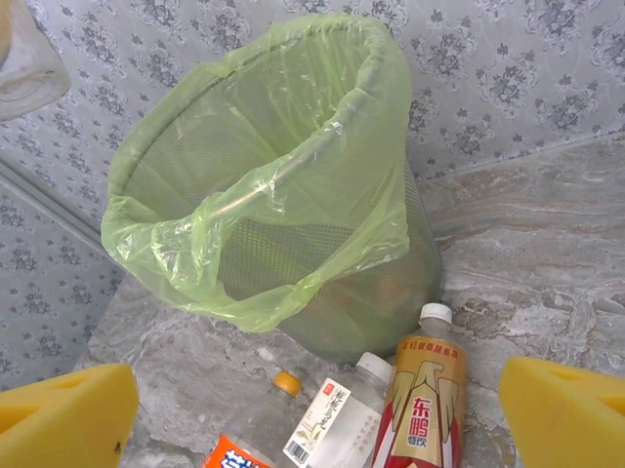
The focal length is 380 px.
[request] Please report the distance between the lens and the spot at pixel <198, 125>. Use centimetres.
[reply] 42.0 centimetres
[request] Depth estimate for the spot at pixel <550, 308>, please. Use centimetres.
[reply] 37.1 centimetres
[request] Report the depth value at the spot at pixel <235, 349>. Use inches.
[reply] 21.1 inches
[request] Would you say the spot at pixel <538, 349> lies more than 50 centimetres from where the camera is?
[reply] no
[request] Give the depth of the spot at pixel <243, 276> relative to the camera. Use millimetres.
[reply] 251 millimetres
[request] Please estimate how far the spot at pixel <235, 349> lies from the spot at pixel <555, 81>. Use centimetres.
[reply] 53.0 centimetres
